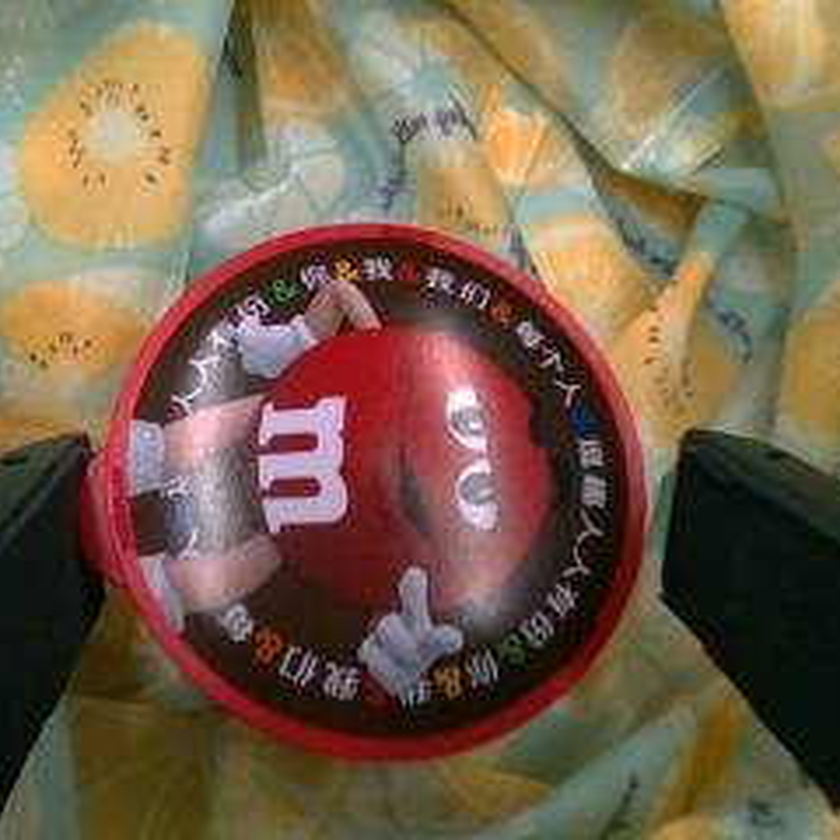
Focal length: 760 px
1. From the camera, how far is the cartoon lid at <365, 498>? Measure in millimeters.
92 mm.
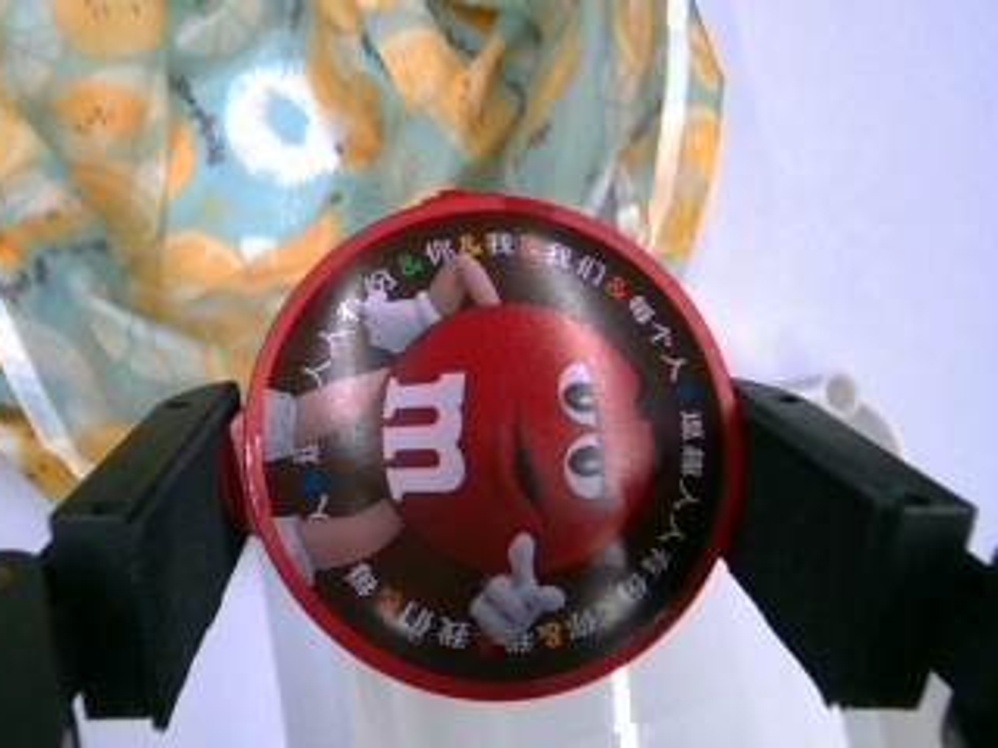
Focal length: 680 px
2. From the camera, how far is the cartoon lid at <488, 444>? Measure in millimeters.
84 mm.
